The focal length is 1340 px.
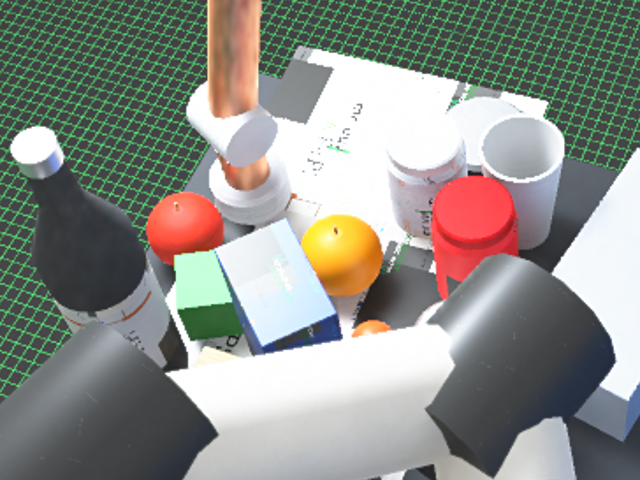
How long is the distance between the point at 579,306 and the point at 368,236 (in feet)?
1.217

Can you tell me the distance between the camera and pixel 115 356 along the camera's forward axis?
681mm

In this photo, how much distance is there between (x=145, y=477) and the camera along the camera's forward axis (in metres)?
0.669

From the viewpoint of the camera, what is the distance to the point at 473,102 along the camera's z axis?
121.3cm

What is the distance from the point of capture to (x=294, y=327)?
0.958 metres

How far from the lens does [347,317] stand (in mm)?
1145

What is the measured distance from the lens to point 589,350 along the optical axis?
2.524 ft

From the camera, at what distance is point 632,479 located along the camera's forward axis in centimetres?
102.9

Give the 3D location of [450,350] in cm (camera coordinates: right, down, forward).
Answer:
(7.4, 6.3, 75.5)

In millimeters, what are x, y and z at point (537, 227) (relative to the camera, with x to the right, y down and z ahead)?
(184, -10, 1129)

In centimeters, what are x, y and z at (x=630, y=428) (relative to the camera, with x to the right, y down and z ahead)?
(24.6, 14.9, 104.8)

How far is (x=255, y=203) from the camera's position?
118.4cm

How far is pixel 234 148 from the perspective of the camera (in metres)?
1.119
